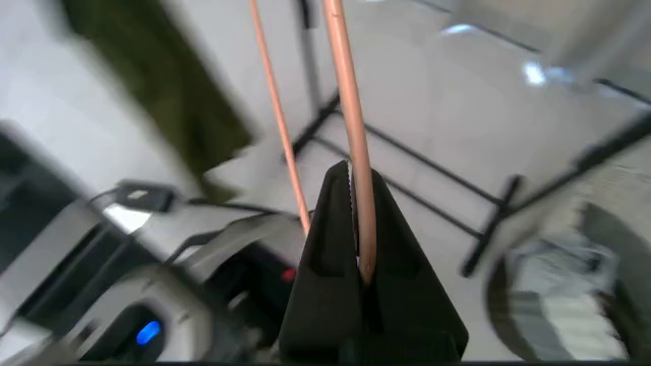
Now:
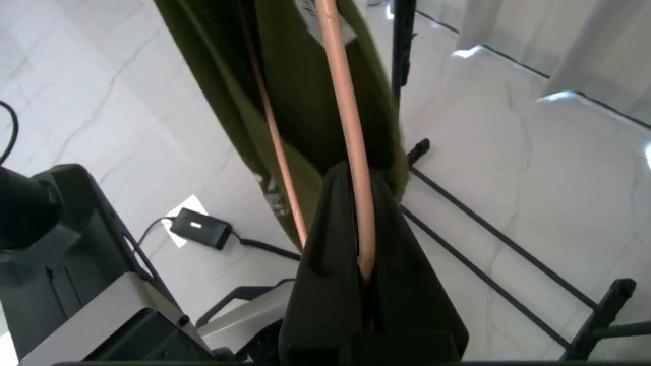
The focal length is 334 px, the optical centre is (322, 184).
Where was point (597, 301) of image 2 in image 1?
[497, 196]
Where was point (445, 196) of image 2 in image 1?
[369, 131]
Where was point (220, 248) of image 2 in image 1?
[166, 211]
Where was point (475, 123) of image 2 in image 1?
[389, 61]
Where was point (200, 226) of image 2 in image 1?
[143, 193]
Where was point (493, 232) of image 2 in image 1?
[413, 155]
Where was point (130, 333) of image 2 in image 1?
[89, 246]
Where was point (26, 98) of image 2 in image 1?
out of view
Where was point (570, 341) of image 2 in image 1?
[478, 231]
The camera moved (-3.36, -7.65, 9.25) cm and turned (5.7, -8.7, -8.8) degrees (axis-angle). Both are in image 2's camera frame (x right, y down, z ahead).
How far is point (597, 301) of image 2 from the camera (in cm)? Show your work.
Match in image 1: (497, 196)
Lens distortion: small
With the camera's turn undone = (497, 196) rotated by (-5.7, 8.7, 8.8) degrees = (563, 266)
Shift in y = 266 - 301 = -35 px
Pixels from centre = 266 - 184 = 82 px
Depth = (focal length * move down - pixels from centre * move ahead) / shift = (334 * (-7.65) - 82 * 9.25) / (-35) = (-2555.1 - 758.5) / (-35) = -3313.6 / (-35) = 94.7 cm
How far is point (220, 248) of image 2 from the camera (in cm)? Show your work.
Match in image 1: (166, 211)
Lens distortion: small
With the camera's turn undone = (166, 211) rotated by (-5.7, 8.7, 8.8) degrees = (218, 223)
Shift in y = 223 - 248 = -25 px
Pixels from centre = 223 - 184 = 39 px
Depth = (focal length * move down - pixels from centre * move ahead) / shift = (334 * (-7.65) - 39 * 9.25) / (-25) = (-2555.1 - 360.75) / (-25) = -2915.85 / (-25) = 116.6 cm
